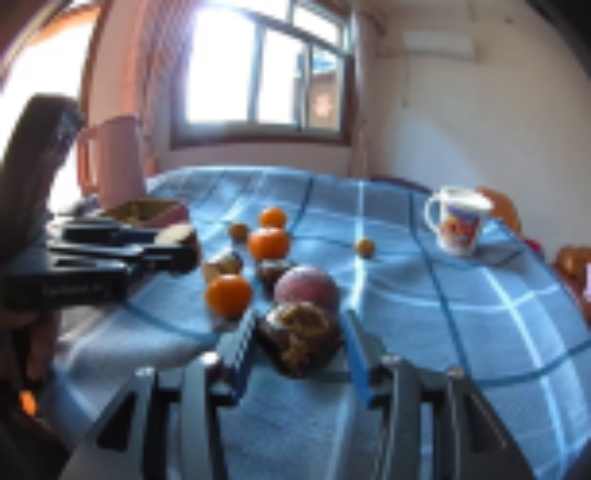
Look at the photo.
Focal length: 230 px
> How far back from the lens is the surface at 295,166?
1775 mm.
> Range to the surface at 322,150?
1928 mm.
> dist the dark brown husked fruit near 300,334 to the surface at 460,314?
196 mm.
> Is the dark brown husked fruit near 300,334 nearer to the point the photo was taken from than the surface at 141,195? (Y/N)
Y.
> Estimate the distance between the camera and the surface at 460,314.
190 mm.
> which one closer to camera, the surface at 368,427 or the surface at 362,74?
The surface at 368,427.
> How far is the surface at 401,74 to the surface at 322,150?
1365 mm.
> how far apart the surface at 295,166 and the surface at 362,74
1271 mm.
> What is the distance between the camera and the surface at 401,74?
1688 mm.
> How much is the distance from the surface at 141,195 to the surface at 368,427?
604 mm.
